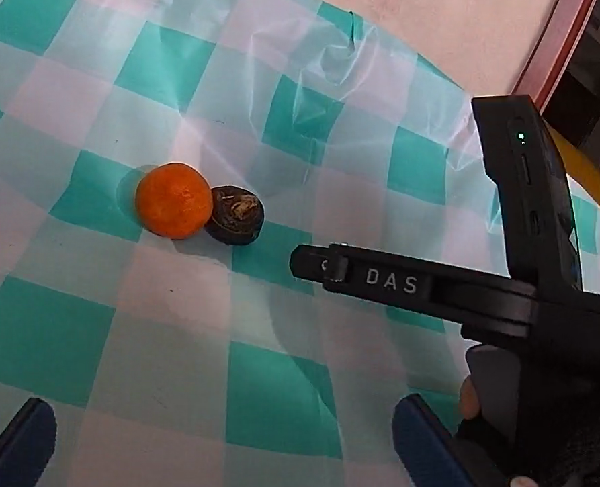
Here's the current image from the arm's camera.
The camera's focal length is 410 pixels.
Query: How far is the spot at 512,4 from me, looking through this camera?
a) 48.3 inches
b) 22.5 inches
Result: b)
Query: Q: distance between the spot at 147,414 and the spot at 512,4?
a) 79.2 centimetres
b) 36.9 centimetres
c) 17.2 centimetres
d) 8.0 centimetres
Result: a)
